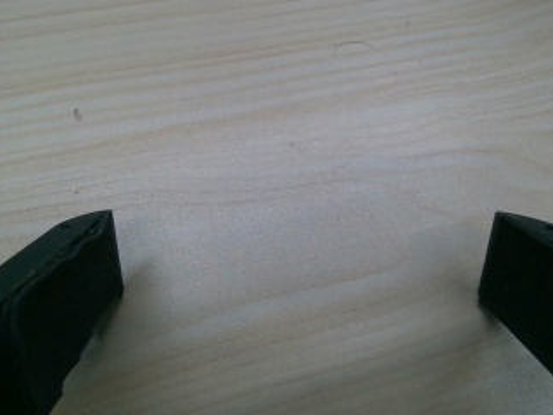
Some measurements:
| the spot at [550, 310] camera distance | 6.7 cm |
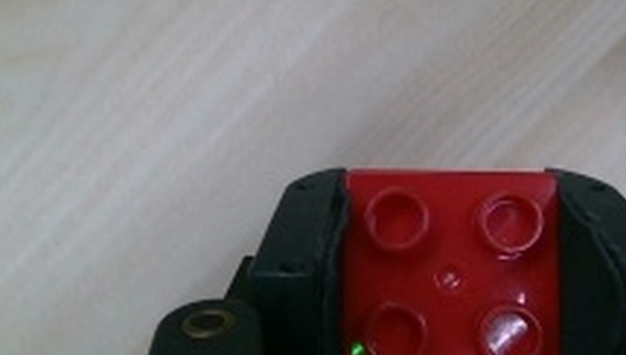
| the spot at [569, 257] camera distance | 8.6 cm |
